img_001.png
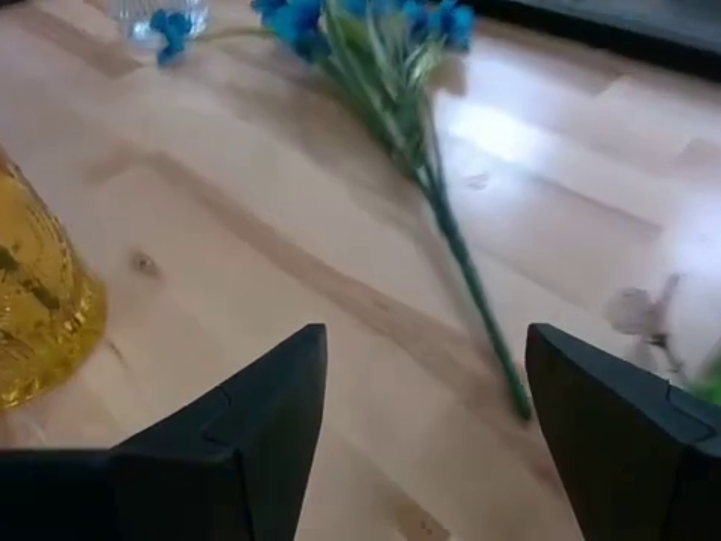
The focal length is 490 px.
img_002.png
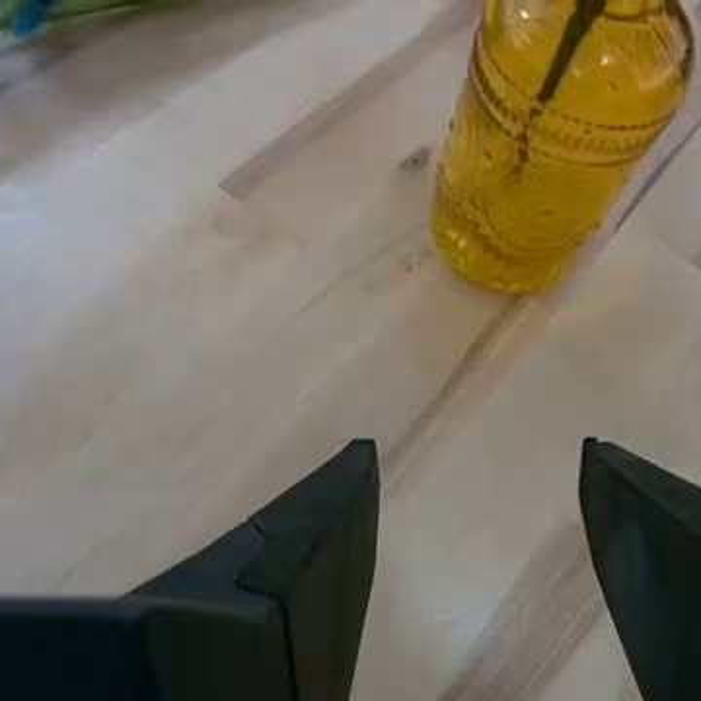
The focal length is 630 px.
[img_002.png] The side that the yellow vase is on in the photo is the right.
